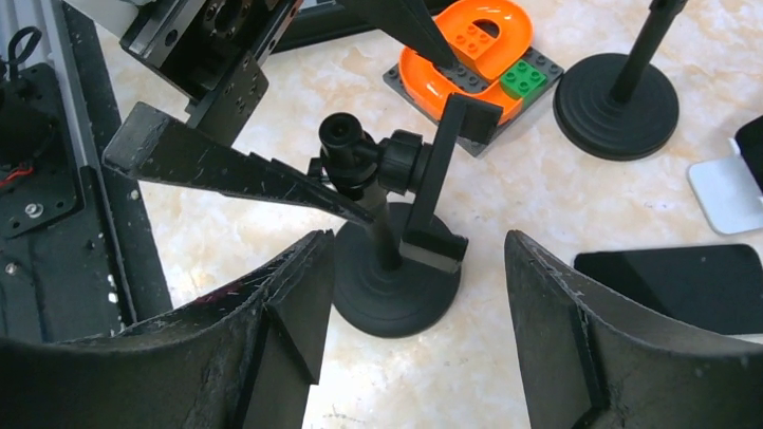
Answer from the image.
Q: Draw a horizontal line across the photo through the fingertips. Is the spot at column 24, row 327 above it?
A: No.
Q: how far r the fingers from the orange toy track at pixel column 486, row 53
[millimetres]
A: The fingertips are 328 mm from the orange toy track at pixel column 486, row 53.
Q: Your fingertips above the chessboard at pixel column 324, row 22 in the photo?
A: No.
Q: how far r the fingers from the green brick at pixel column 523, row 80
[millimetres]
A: The fingertips are 304 mm from the green brick at pixel column 523, row 80.
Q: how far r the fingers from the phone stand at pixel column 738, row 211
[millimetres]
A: The fingertips are 347 mm from the phone stand at pixel column 738, row 211.
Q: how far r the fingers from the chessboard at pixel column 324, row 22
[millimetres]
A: The fingertips are 391 mm from the chessboard at pixel column 324, row 22.
